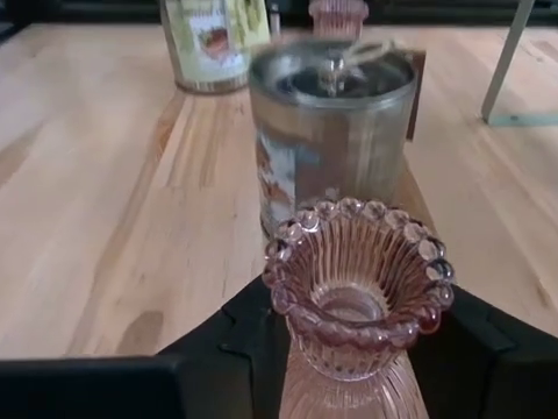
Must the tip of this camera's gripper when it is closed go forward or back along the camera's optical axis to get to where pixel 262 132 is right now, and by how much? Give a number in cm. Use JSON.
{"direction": "forward", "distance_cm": 6.1}

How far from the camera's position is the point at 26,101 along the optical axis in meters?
0.350

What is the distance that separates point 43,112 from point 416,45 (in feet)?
1.295

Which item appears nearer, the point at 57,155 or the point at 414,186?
the point at 414,186

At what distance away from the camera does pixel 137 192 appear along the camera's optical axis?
0.821ft

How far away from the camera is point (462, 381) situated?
65 millimetres

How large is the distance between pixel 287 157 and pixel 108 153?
0.177 m

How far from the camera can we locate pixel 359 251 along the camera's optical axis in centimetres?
8.8

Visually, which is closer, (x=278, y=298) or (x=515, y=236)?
(x=278, y=298)

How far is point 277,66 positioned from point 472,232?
0.144 metres

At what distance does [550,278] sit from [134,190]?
25.0cm

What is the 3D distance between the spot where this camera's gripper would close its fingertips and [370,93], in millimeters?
84

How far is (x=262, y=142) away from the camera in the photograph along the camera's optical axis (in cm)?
17.3

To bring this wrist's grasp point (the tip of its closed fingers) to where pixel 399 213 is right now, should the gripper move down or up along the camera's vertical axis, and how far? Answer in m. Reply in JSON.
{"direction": "up", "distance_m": 0.018}

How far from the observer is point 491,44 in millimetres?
438

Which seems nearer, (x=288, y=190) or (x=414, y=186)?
(x=288, y=190)

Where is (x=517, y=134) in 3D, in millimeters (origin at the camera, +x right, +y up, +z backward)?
(194, 61, -288)

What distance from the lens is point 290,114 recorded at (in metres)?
0.150

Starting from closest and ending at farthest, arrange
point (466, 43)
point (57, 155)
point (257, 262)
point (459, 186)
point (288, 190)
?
point (288, 190), point (257, 262), point (459, 186), point (57, 155), point (466, 43)

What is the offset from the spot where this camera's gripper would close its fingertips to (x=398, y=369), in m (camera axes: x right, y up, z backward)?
(0.029, -0.048, -0.045)

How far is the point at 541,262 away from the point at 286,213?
142 mm

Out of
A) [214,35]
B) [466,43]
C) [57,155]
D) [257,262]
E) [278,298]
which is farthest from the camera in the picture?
[466,43]

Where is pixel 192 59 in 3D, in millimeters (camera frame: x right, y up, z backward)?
(-74, 129, -332)

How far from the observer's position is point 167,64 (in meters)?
0.406

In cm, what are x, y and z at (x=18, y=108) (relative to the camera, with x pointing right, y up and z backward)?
(-22.0, 8.5, -33.9)

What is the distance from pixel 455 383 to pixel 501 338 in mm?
15

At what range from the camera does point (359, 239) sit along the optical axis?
0.087m
